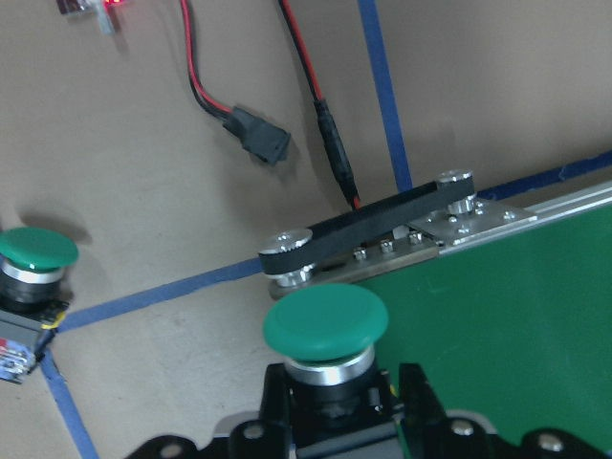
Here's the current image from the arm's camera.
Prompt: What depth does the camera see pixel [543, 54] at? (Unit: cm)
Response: About 27.5 cm from the camera.

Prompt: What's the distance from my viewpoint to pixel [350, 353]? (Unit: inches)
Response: 5.2 in, roughly.

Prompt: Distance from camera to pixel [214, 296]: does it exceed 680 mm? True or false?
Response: false

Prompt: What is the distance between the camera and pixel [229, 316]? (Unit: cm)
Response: I'd say 27.9 cm.

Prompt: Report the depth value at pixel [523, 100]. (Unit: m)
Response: Pixel [523, 100] sits about 0.279 m away.

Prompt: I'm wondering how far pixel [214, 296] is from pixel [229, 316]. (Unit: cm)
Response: approx 1.6 cm

